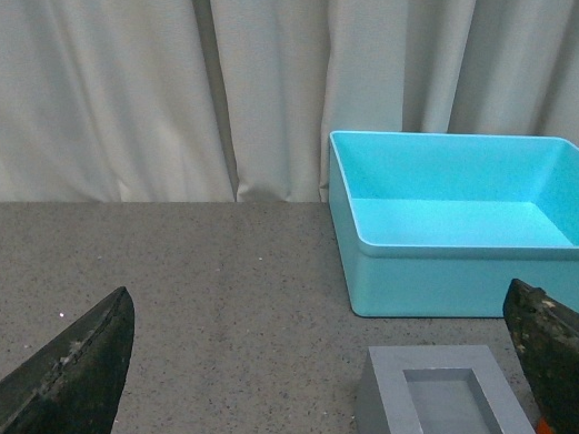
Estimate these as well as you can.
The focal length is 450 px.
Find the distance between the spot at pixel x=61, y=179 and the camera. Reply in plain English.

581 millimetres.

What's the depth to the spot at pixel x=267, y=407? Reply in plain English.

Maybe 365 millimetres.

The spot at pixel x=403, y=329 is how far from the camera? Reply in plain English.

444 millimetres, roughly.

What's the depth of the spot at pixel x=67, y=9 in this frame? Reply in plain English.

Estimated at 470 millimetres.

How much depth separates the spot at pixel x=375, y=299 from the spot at pixel x=537, y=219? Reply in plain English.

189 millimetres more distance.

Along the viewing direction, how far away is the spot at pixel x=389, y=324? Reply in plain English.

447 millimetres from the camera.

In three-dimensional space, how far apart are the spot at pixel x=61, y=179 and the spot at pixel x=267, y=407? Reply in plain English.

About 416 millimetres.

